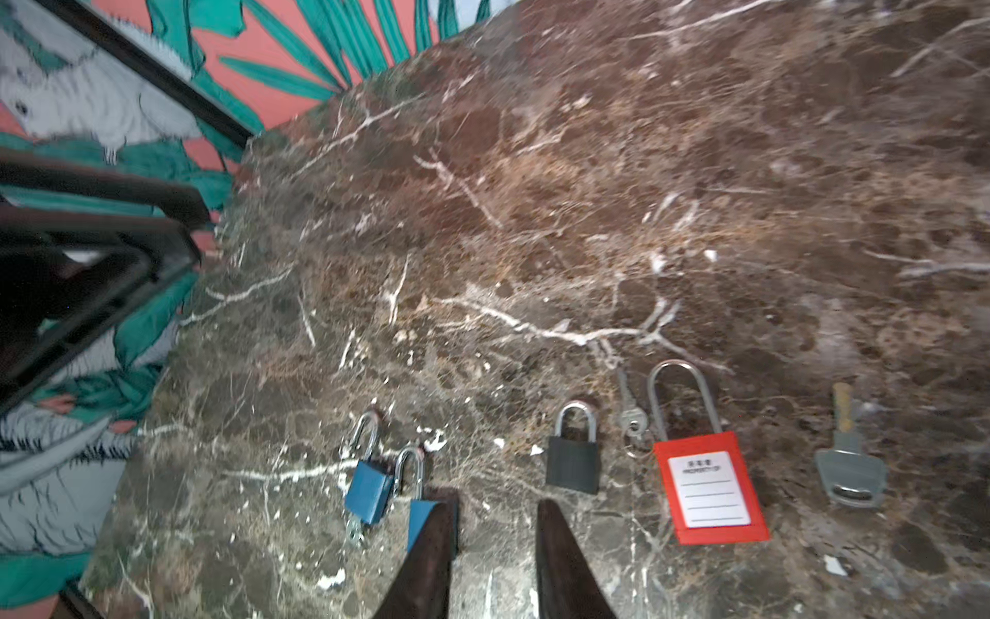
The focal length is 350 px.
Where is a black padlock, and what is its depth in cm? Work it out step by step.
Position in the image: (572, 456)
Edges: (548, 445), (598, 447)
Size in pixels = sqrt((598 - 548)**2 + (447 - 445)**2) = 50 px
Real size ~ 3.1 cm
Distance = focal length * real size / size in pixels = 350 * 3.1 / 50 = 21.7 cm
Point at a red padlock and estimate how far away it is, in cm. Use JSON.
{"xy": [716, 512], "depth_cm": 16.6}
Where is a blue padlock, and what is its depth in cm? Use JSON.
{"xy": [369, 491], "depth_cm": 27.4}
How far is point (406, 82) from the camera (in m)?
0.457
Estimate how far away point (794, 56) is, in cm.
23.3
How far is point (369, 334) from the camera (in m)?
0.348
